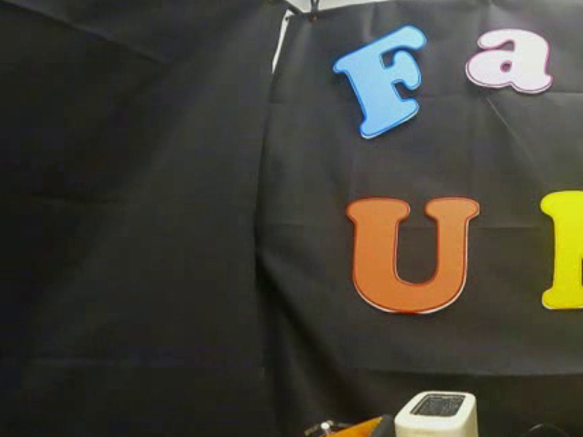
the spot at pixel 401,400 distance to camera = 0.897 metres.
distance between the spot at pixel 307,426 and the spot at pixel 451,243 = 0.646 metres.
lens-to-spot at pixel 307,426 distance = 1.013 metres.
estimated depth of the spot at pixel 451,243 = 0.913 metres.
distance camera to the spot at pixel 191,432 = 0.852 metres.
